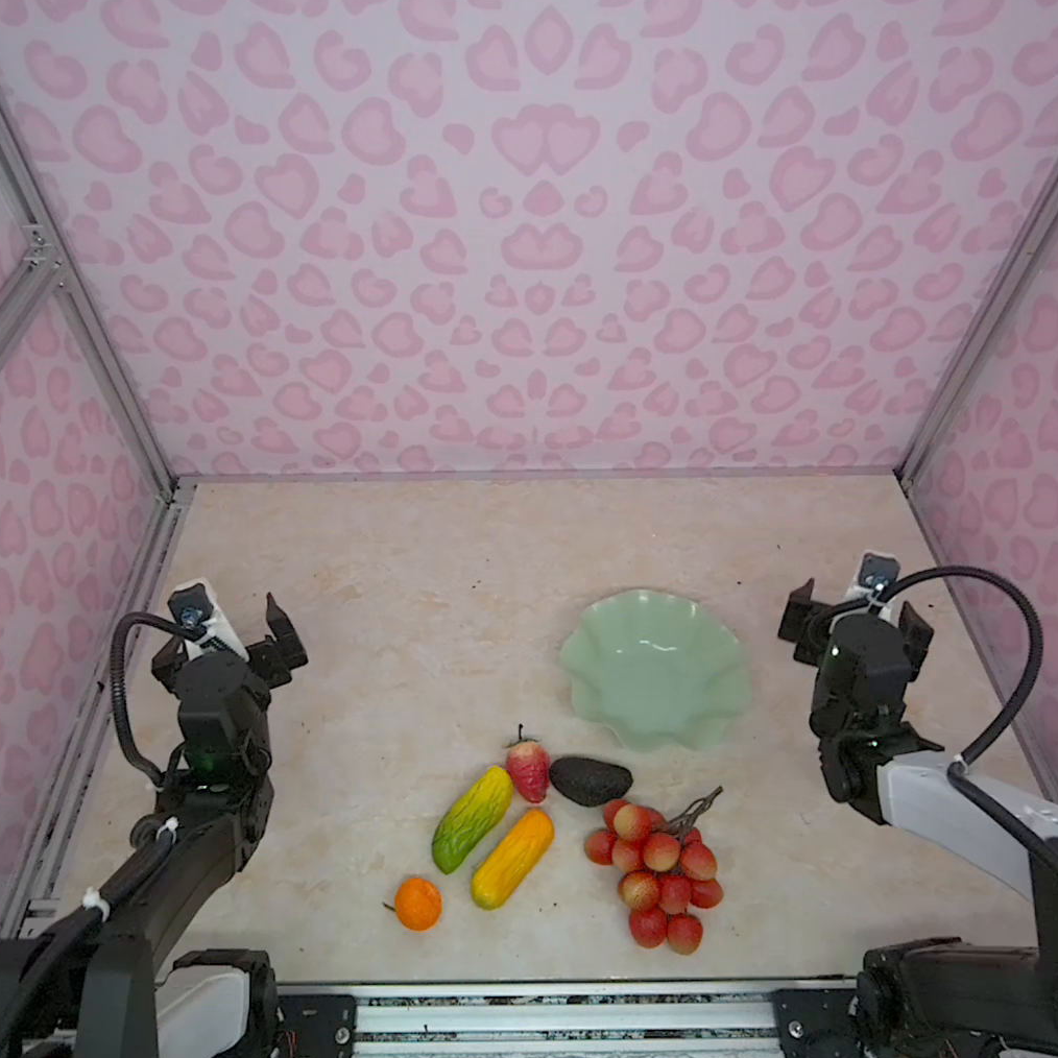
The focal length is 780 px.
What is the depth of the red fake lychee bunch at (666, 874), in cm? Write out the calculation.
Real size ≈ 10.6 cm
Edges: (622, 898), (710, 849)
Apparent size = √((710 - 622)² + (898 - 849)²) = 101 px
Distance = focal length × real size / apparent size = 780 × 10.6 / 101 = 81.9 cm
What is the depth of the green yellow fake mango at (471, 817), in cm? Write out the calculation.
Real size ≈ 12.0 cm
Edges: (431, 857), (511, 777)
Apparent size = √((511 - 431)² + (857 - 777)²) = 113 px
Distance = focal length × real size / apparent size = 780 × 12.0 / 113 = 82.8 cm
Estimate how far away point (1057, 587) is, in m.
0.97
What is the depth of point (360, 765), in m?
0.95
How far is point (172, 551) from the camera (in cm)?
116.1
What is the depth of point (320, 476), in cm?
126.0
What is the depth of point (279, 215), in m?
0.95
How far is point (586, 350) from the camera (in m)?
1.10
